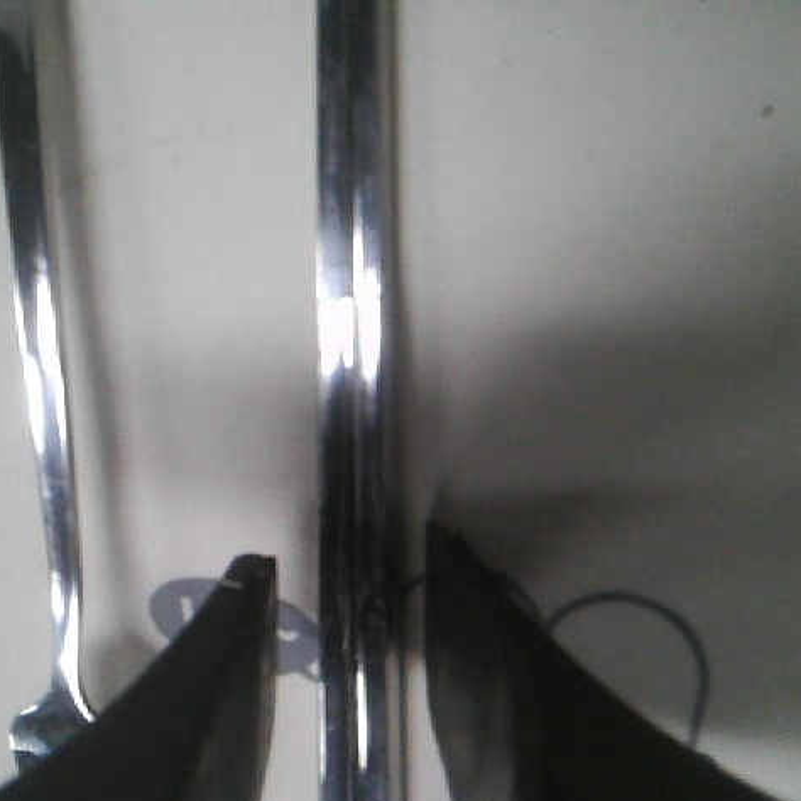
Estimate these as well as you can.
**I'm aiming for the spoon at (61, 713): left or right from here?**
left

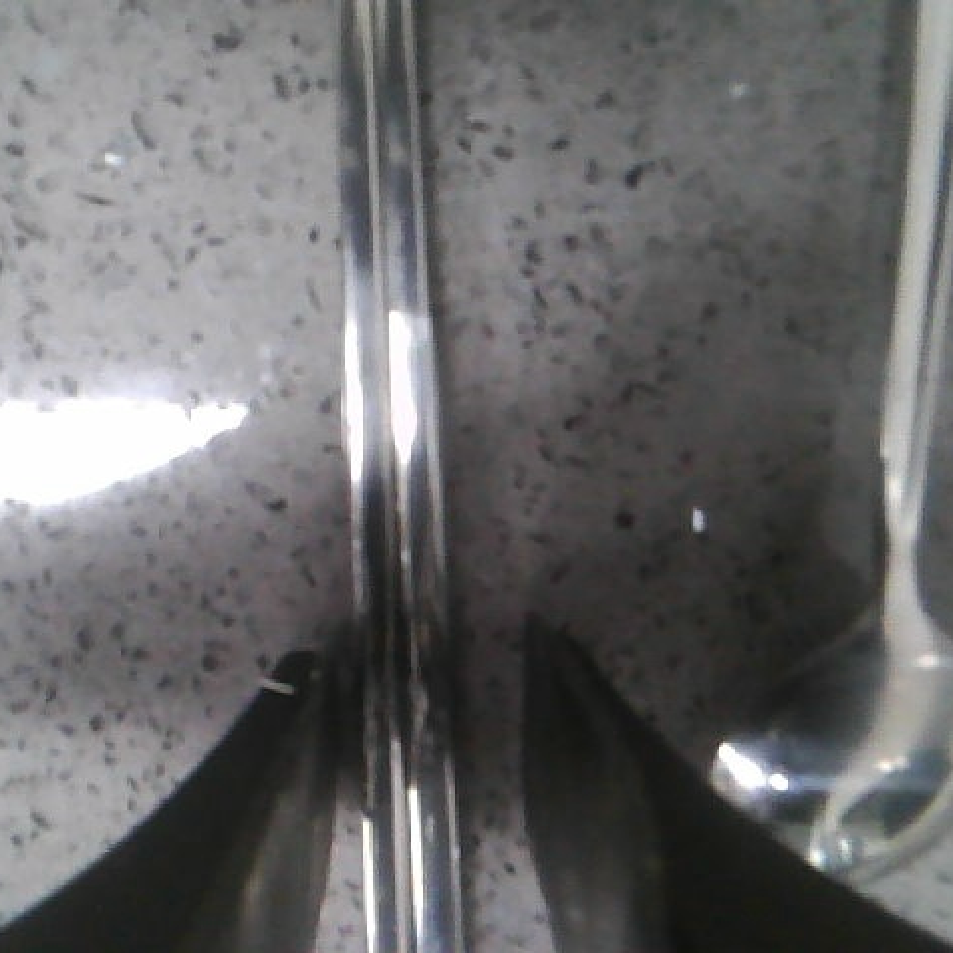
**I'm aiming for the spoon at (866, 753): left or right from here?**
right

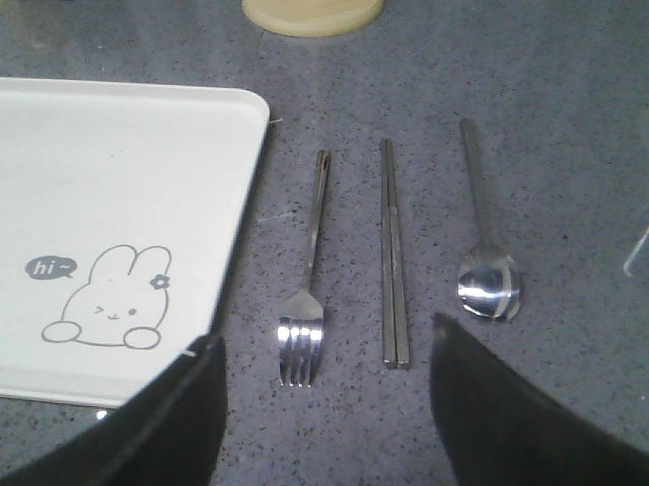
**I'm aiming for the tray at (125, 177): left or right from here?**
left

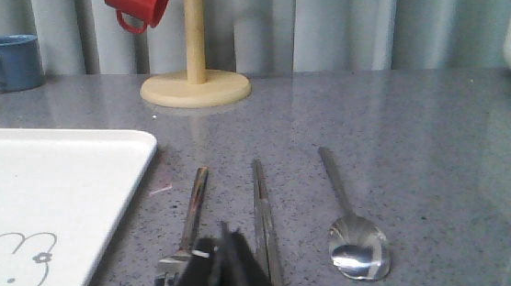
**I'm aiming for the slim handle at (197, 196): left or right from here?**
left

